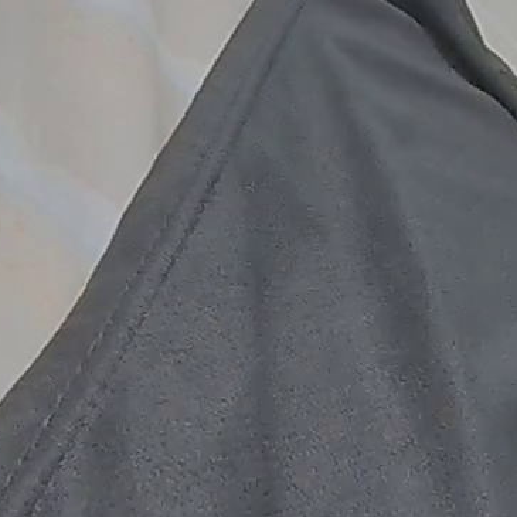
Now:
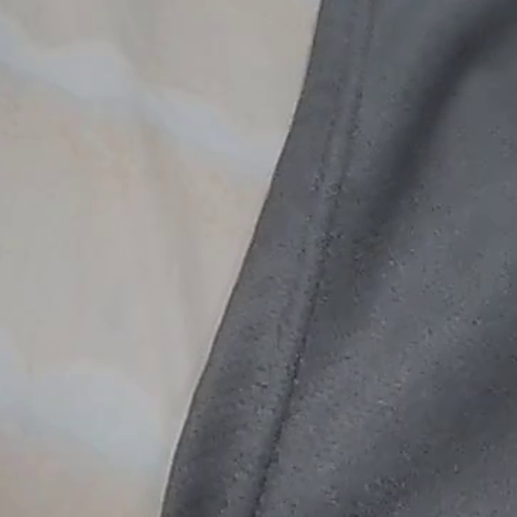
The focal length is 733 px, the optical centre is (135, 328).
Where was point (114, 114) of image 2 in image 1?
out of view
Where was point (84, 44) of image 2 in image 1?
out of view
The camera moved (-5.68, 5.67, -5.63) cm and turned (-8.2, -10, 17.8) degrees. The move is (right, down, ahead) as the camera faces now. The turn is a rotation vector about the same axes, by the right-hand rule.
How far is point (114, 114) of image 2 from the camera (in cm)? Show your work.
Match in image 1: out of view, so can't triangulate
Depth: about 16.6 cm
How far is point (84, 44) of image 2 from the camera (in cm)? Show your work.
Match in image 1: out of view, so can't triangulate
Depth: about 17.5 cm
